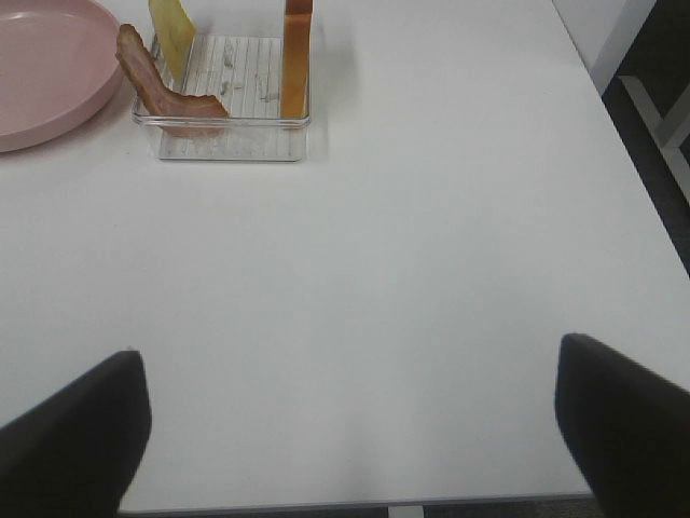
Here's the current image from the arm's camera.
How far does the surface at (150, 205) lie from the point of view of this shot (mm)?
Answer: 413
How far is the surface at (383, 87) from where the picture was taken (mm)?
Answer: 512
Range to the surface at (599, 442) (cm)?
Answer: 10.4
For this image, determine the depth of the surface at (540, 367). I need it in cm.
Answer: 35.8
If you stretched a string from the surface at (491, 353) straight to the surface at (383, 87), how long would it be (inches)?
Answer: 10.8
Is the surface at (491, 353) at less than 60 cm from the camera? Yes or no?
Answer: yes
